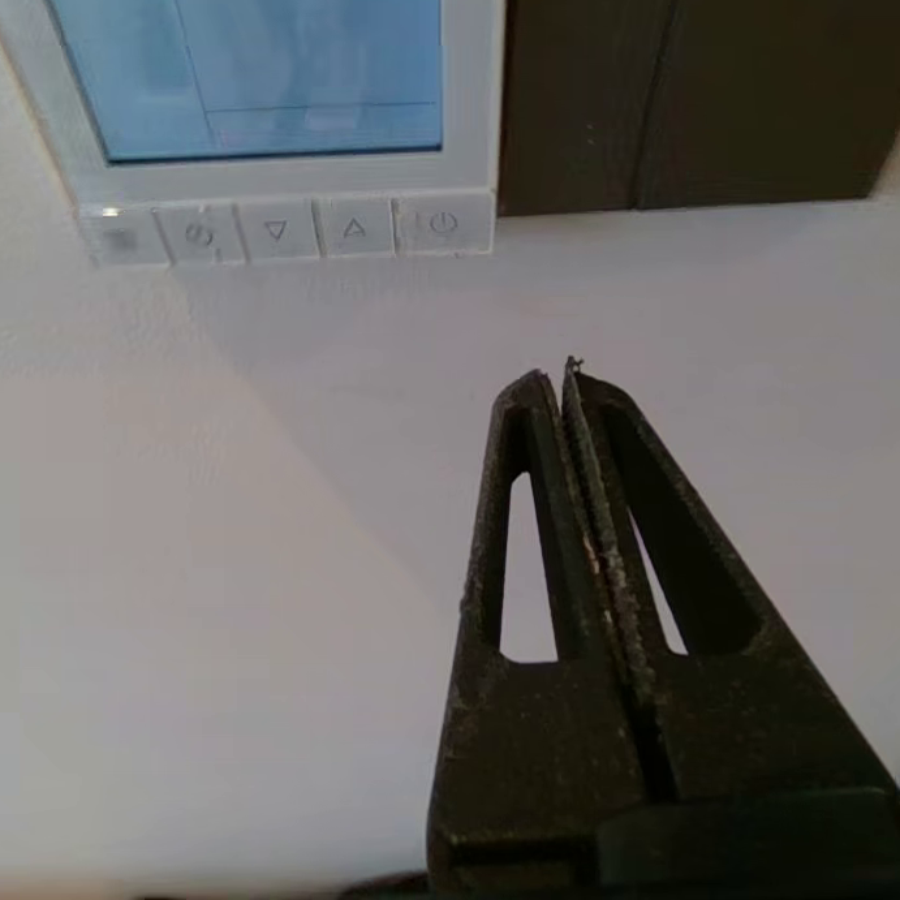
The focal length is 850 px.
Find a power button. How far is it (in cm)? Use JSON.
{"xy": [443, 227], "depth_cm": 16.6}
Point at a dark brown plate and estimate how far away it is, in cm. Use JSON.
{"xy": [722, 81], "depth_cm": 15.2}
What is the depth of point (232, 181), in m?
0.157
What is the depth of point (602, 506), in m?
0.100
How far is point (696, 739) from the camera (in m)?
0.074
